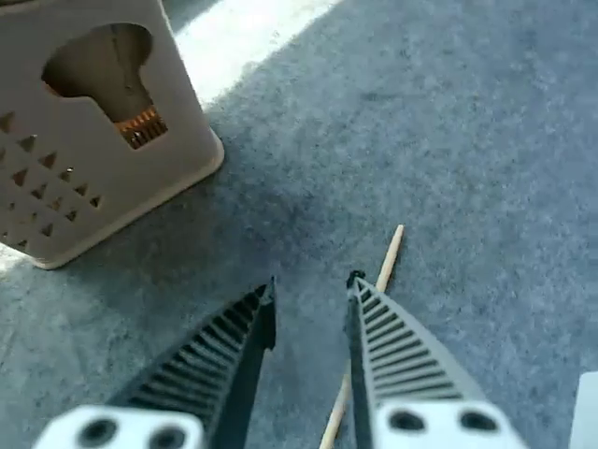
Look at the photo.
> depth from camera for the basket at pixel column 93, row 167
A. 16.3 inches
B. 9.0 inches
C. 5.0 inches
B
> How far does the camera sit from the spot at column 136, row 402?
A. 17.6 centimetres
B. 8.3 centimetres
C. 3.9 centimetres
B
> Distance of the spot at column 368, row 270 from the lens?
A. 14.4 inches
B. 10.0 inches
B
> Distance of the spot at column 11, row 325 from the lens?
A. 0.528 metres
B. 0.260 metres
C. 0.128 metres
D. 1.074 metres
B
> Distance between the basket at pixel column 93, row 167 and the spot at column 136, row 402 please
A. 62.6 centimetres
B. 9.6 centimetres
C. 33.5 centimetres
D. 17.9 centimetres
D
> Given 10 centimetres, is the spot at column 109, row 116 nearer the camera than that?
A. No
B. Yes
A
